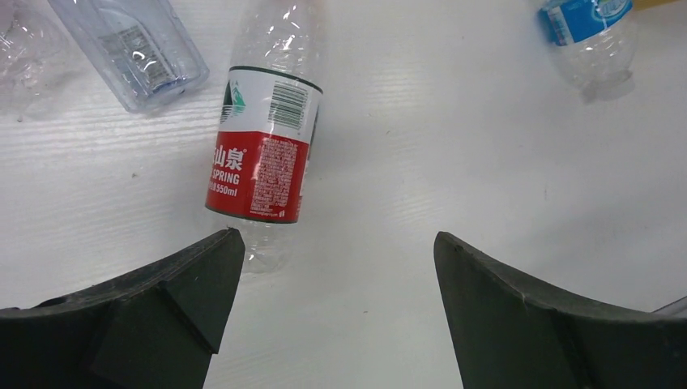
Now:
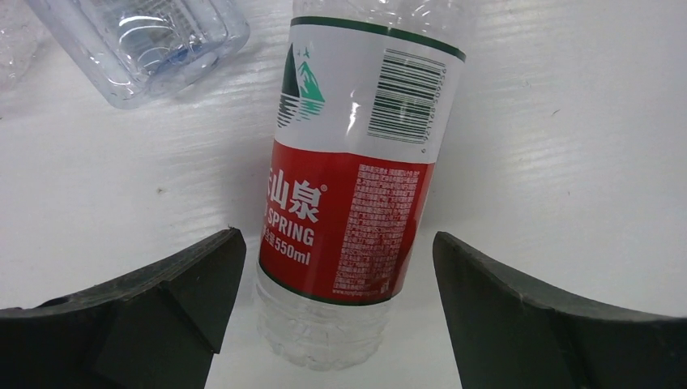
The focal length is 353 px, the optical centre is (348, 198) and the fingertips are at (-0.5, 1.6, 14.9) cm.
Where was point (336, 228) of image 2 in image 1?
[251, 172]
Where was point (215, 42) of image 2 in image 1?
[190, 78]
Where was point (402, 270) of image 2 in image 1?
[295, 206]
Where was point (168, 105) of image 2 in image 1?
[146, 118]
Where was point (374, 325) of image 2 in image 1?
[278, 238]
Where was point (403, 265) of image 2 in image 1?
[295, 202]
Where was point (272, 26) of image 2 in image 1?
[218, 75]
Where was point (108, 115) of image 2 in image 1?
[102, 122]
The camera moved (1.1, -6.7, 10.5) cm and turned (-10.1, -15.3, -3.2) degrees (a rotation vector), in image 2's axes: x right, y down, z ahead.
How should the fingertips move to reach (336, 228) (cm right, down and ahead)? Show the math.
Same point in image 1: (251, 172)
Lens distortion: small
With the camera's turn undone = (251, 172) rotated by (10.1, 15.3, 3.2) degrees = (350, 107)
Parallax in y = 107 - 228 = -121 px
Pixels from centre = 107 - 198 = -91 px
Depth = (focal length * move down - pixels from centre * move ahead) / parallax = (353 * (-6.7) - (-91) * 10.5) / (-121) = (-2365.1 - (-955.5)) / (-121) = -1409.6 / (-121) = 11.6 cm
Right of the camera = (x - centre x) * depth / focal length = (336 - 348) * 11.6 / 353 = -0.4 cm
Down from the camera = (y - centre y) * depth / focal length = (228 - 198) * 11.6 / 353 = 1.0 cm
From the fingertips = (right, down, depth) - fingertips = (-0.4, 1.0, 11.6) - (-0.5, 1.6, 14.9) = (0.1, -0.6, -3.3) cm
Between the fingers? no
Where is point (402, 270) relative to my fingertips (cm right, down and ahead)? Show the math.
Same point in image 1: (295, 206)
Lens distortion: small
With the camera's turn undone = (295, 206) rotated by (10.1, 15.3, 3.2) degrees = (391, 143)
Parallax in y = 143 - 270 = -127 px
Pixels from centre = 143 - 198 = -55 px
Depth = (focal length * move down - pixels from centre * move ahead) / parallax = (353 * (-6.7) - (-55) * 10.5) / (-127) = (-2365.1 - (-577.5)) / (-127) = -1787.6 / (-127) = 14.1 cm
Right of the camera = (x - centre x) * depth / focal length = (402 - 348) * 14.1 / 353 = 2.2 cm
Down from the camera = (y - centre y) * depth / focal length = (270 - 198) * 14.1 / 353 = 2.9 cm
From the fingertips = (right, down, depth) - fingertips = (2.2, 2.9, 14.1) - (-0.5, 1.6, 14.9) = (2.7, 1.3, -0.8) cm
Between the fingers? maybe
